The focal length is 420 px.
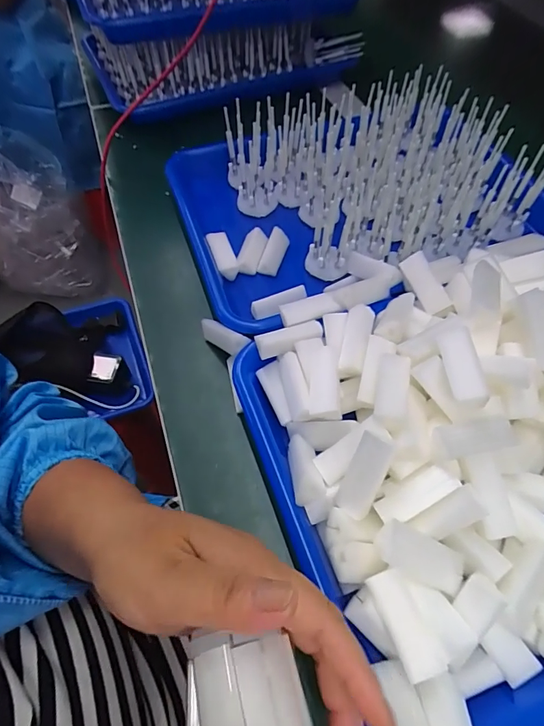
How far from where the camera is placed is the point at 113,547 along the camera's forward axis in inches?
7.12

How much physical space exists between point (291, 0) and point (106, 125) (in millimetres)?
253

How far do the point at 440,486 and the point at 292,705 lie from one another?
122 millimetres

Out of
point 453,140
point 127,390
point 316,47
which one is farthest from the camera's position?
point 127,390

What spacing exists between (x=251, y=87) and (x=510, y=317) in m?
0.433

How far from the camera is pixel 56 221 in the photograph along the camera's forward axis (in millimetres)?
1128

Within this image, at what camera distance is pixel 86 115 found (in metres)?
0.997

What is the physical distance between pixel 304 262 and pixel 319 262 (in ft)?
0.068

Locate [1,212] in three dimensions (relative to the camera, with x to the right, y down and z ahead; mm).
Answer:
(-702, -392, 1081)

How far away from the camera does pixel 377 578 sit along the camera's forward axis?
207 mm

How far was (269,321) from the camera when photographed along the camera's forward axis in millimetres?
313

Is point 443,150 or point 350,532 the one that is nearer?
point 350,532

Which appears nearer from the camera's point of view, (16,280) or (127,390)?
(127,390)

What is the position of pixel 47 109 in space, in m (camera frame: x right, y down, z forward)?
(-0.533, -0.602, 0.989)

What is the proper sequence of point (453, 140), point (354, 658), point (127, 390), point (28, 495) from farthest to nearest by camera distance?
1. point (127, 390)
2. point (453, 140)
3. point (28, 495)
4. point (354, 658)

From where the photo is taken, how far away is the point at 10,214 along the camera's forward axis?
3.546 feet

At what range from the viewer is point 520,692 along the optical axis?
200mm

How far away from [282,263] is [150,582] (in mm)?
280

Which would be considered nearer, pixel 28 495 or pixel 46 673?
pixel 46 673

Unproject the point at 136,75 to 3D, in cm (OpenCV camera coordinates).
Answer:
(-15.5, -32.9, 47.6)

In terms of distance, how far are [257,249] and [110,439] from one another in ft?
0.668

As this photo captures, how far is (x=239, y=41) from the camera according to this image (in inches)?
19.65

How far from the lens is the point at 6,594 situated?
0.198m
